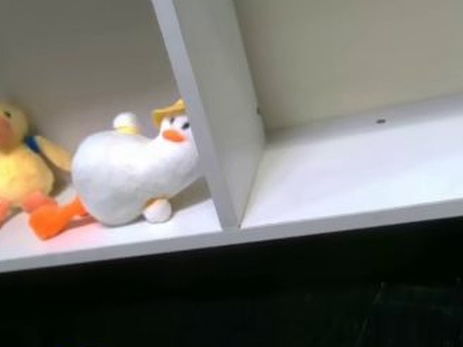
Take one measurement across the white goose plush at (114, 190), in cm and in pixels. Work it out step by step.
Physical size ≈ 7.4 cm
Edges: (102, 133), (121, 223)
Size in pixels = √((121 − 102)² + (223 − 133)²) = 92 px
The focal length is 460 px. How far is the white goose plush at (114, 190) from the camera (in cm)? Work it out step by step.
Distance = focal length × physical size ÷ size in pixels = 460 × 7.4 ÷ 92 = 37.0 cm
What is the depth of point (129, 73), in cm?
45.9
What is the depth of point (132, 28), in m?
0.437
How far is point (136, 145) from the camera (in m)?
0.357
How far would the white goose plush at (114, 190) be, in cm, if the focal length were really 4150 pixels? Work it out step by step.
Distance = focal length × physical size ÷ size in pixels = 4150 × 7.4 ÷ 92 = 333.8 cm
